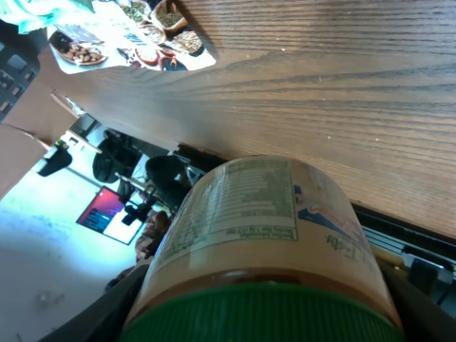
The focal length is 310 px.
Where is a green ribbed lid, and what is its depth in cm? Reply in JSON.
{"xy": [256, 312], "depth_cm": 5.6}
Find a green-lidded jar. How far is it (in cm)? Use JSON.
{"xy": [263, 275], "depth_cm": 6.2}
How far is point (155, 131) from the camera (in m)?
0.527
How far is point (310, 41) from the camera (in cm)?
15.8
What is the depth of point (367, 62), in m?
0.150
